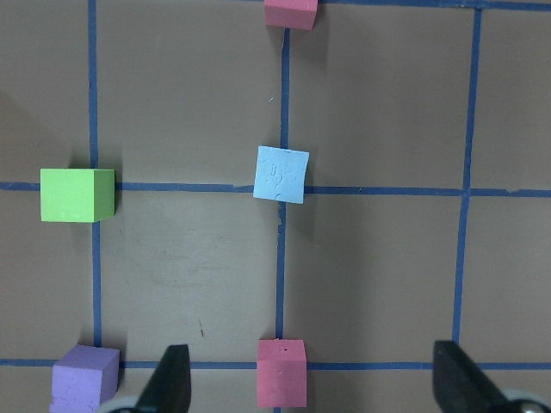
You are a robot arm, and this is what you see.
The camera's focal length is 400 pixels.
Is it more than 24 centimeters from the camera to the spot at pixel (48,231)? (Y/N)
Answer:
Y.
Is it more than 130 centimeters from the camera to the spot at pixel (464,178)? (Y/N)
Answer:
N.
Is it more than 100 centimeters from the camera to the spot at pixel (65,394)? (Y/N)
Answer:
N.
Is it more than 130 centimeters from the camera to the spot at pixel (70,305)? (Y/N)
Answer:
N.
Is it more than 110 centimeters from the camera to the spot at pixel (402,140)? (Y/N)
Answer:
N.
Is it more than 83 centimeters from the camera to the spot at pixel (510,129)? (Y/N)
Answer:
N.
